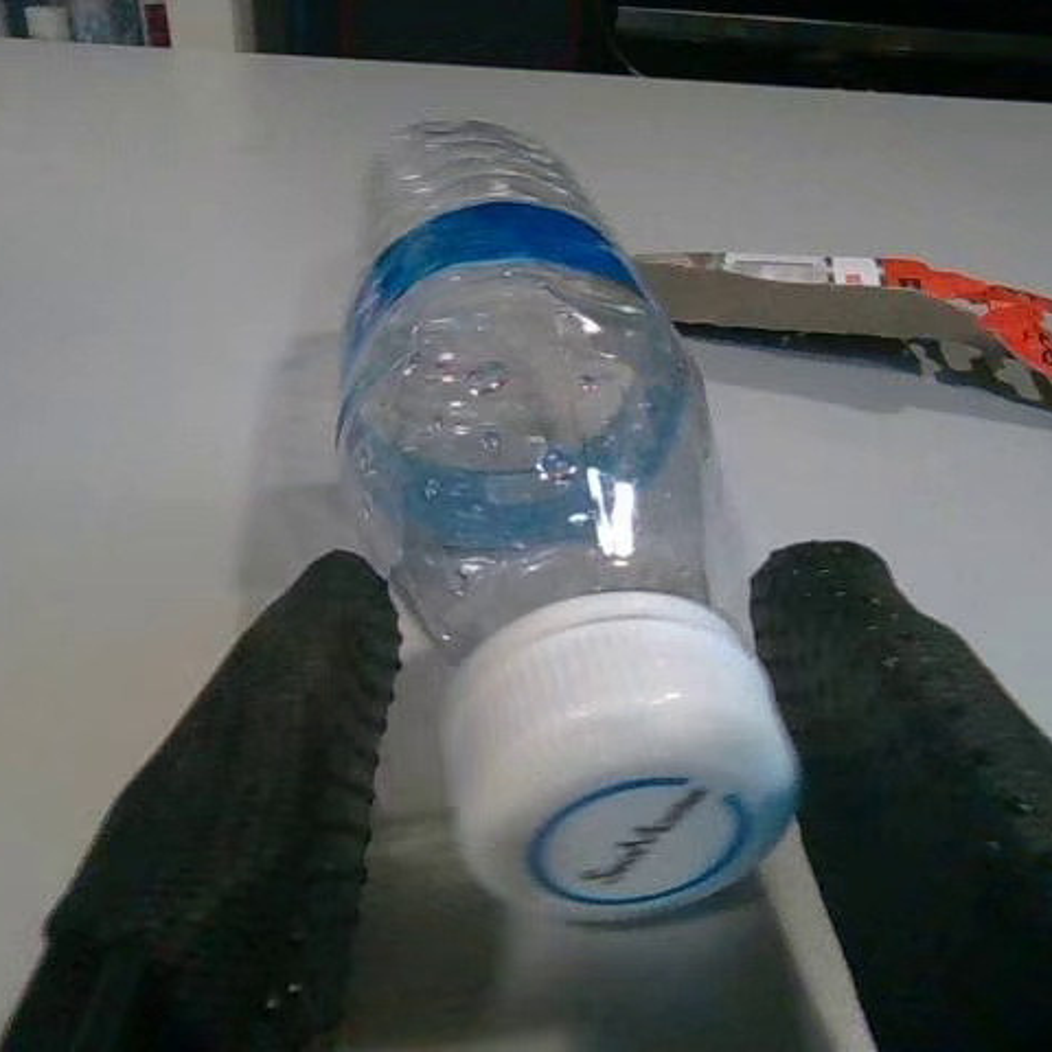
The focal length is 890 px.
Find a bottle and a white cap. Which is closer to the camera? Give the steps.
Bottle: at (527, 454), depth ~ 10.4 cm
White cap: at (623, 761), depth ~ 7.0 cm
Depths: 7.0 < 10.4
Closer to the camera: white cap
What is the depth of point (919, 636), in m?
0.07
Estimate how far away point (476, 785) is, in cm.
7.6
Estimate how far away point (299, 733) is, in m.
0.07
